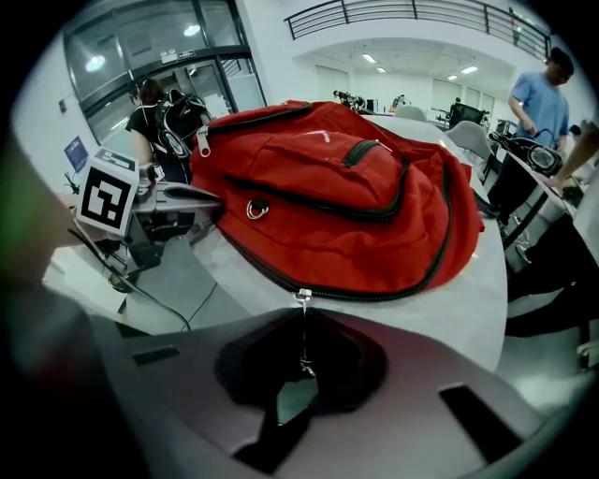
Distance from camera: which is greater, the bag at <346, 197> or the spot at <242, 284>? spot at <242, 284>
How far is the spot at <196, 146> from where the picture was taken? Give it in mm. 162
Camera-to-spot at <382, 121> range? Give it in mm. 567
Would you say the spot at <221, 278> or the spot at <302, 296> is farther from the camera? spot at <221, 278>
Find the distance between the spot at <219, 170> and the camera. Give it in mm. 170
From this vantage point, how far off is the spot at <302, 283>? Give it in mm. 131
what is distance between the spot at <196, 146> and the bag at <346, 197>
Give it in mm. 231
